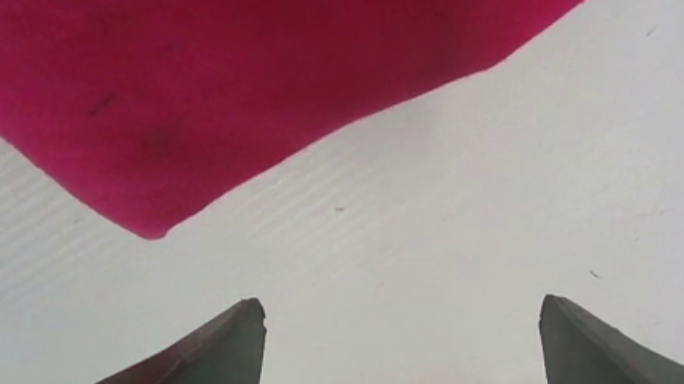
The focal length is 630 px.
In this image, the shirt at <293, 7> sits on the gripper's left.
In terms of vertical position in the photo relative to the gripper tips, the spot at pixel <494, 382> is further down.
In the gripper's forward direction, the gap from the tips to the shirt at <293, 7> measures 37 mm.
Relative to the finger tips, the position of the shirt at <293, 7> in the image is higher.
